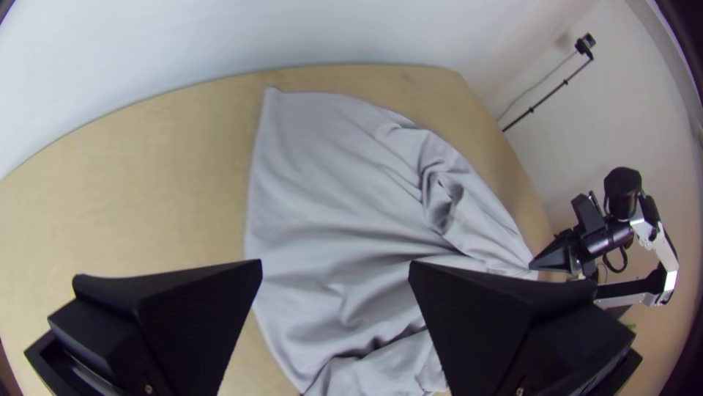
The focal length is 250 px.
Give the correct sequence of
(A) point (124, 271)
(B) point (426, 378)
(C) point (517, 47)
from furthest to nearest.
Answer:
(C) point (517, 47), (B) point (426, 378), (A) point (124, 271)

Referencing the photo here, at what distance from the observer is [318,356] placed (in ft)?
0.76

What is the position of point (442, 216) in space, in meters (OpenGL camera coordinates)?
(0.165, -0.025, -0.368)

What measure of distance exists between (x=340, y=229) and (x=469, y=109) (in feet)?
1.73

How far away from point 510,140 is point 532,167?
242 mm

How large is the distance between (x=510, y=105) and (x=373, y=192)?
1481 mm

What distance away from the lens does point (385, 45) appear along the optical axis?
0.48m

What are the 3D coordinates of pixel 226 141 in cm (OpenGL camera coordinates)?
(-13.4, 7.4, -28.7)

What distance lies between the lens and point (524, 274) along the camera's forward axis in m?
0.41

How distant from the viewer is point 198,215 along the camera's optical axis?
0.797ft

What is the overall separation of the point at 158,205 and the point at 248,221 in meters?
0.11

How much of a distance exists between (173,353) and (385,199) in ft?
1.04

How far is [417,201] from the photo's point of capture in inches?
14.44

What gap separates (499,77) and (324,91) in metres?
1.14

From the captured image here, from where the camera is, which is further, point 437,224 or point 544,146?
point 544,146

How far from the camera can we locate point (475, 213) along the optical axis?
0.39 metres

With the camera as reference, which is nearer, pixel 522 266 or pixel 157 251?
pixel 157 251

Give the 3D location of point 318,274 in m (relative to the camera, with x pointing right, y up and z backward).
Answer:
(-0.019, -0.080, -0.267)

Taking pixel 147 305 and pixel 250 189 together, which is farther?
pixel 250 189

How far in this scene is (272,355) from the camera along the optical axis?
0.710 feet

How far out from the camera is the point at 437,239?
35.6 cm

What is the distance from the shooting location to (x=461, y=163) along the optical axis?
1.378ft

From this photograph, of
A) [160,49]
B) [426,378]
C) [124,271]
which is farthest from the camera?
[426,378]
